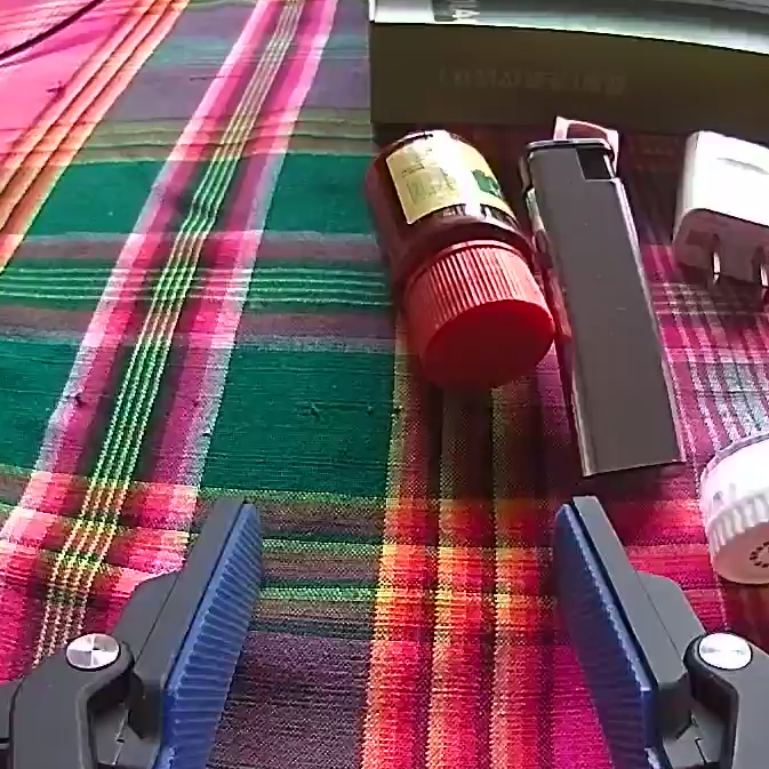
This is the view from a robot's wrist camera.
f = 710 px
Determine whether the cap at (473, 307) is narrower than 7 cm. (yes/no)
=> Yes.
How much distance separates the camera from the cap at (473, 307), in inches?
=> Maybe 5.0 in.
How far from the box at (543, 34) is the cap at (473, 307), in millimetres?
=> 110 mm or so.
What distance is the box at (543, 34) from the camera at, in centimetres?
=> The camera is 19.3 cm from the box at (543, 34).
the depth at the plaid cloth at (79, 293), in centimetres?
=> Approximately 17.0 cm.
